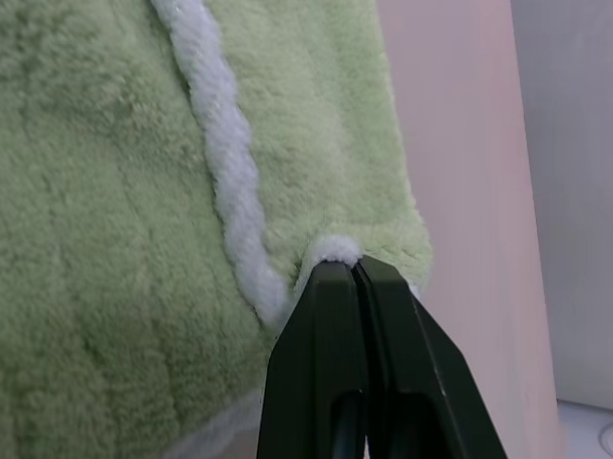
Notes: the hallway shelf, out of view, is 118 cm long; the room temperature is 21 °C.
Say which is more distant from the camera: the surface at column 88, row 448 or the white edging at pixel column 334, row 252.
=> The white edging at pixel column 334, row 252.
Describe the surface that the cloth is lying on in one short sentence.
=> The cloth is lying on a smooth, pale pinkish surface.
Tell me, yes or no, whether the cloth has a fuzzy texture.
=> Yes, the cloth looks soft and fuzzy.
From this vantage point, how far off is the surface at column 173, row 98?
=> 0.067 m.
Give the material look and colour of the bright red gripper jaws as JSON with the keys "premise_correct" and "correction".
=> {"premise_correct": false, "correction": "The gripper jaws are black, not bright red."}
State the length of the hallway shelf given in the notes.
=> 118 cm
